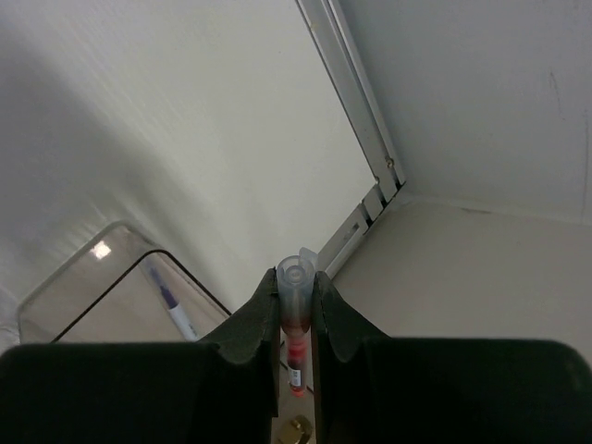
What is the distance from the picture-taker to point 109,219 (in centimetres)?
21.1

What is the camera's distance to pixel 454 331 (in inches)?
12.57

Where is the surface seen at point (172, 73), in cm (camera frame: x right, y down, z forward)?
(-7.7, -9.1, 21.4)

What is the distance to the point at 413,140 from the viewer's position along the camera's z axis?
0.383 metres

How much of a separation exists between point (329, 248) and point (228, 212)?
0.400 ft

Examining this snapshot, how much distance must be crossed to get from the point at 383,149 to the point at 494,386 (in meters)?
0.375

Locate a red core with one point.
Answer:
(296, 351)

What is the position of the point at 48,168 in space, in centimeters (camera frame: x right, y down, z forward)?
(-13.1, -3.0, 18.6)

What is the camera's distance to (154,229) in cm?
22.9

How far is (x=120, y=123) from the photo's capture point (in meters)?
0.203

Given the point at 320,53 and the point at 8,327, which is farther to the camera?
the point at 320,53

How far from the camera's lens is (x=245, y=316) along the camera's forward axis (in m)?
0.097

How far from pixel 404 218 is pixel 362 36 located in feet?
0.675

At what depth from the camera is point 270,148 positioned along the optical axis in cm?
27.2

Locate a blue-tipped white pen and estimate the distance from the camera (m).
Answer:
(174, 303), 0.243 m

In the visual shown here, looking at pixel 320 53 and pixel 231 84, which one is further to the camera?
pixel 320 53

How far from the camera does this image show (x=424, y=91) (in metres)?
0.333

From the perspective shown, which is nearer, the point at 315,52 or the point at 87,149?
the point at 87,149

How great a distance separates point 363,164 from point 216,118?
0.154 metres
